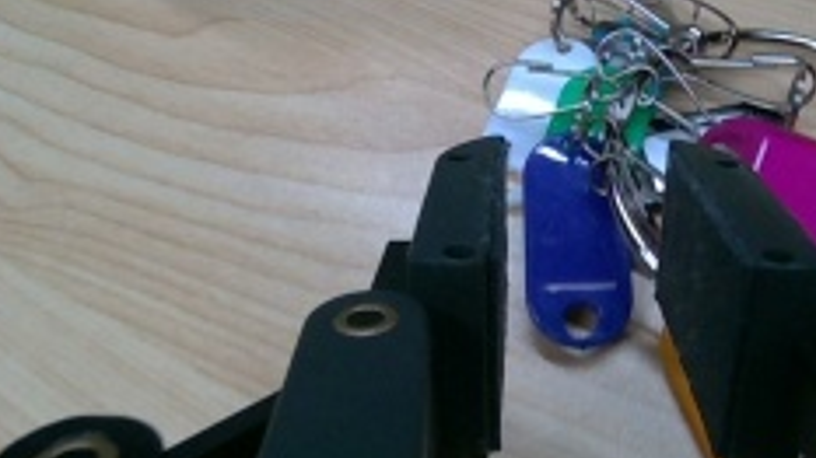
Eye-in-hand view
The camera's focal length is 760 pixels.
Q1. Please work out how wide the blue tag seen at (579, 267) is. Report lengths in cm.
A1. About 1.9 cm, judging by the image.

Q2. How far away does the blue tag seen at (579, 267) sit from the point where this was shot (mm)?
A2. I'd estimate 152 mm.

